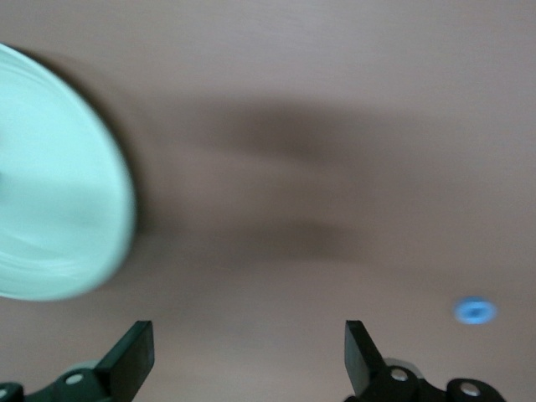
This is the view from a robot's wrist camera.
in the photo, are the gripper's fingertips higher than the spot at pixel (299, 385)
yes

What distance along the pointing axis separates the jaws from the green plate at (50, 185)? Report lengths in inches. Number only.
3.6

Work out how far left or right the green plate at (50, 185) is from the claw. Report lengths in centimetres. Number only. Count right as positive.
-16.0

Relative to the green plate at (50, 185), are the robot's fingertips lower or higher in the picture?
lower

